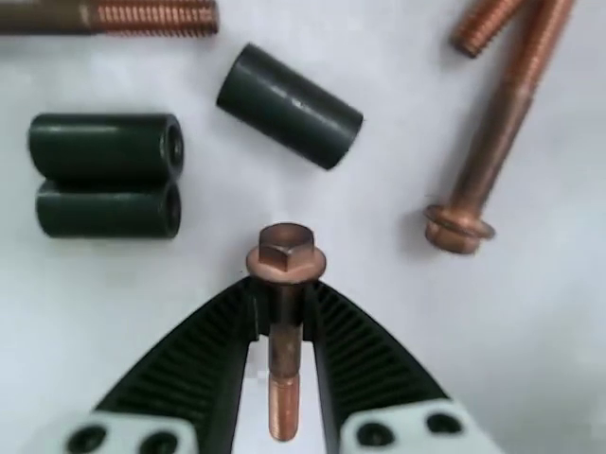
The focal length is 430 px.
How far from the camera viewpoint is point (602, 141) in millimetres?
121

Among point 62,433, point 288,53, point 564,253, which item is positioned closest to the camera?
point 62,433

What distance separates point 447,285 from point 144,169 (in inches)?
3.89

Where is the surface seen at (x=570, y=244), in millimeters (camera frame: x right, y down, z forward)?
(83, 6, 134)

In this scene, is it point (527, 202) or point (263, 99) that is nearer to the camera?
point (263, 99)

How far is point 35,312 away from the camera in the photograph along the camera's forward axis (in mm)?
145

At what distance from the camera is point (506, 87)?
109 mm

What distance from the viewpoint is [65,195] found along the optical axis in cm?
11.3

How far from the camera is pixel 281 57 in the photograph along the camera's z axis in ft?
0.371

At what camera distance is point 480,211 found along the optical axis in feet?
0.385

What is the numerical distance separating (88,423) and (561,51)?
137 millimetres

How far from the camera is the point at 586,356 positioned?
15.1 cm

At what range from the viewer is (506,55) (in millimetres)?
112

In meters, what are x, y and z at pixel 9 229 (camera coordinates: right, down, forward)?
(-0.091, 0.001, 0.132)

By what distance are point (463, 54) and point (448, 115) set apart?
1.6 cm

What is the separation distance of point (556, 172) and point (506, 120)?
0.029m

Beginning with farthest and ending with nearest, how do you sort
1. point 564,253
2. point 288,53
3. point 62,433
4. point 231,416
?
point 564,253, point 288,53, point 231,416, point 62,433

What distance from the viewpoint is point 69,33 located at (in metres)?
0.103

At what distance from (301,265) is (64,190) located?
6.6 cm

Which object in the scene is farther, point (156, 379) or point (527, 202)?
point (527, 202)

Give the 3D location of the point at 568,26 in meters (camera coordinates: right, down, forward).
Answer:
(0.068, -0.052, 0.110)

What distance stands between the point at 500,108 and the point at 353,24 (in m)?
0.043

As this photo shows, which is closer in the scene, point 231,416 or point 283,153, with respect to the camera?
point 231,416
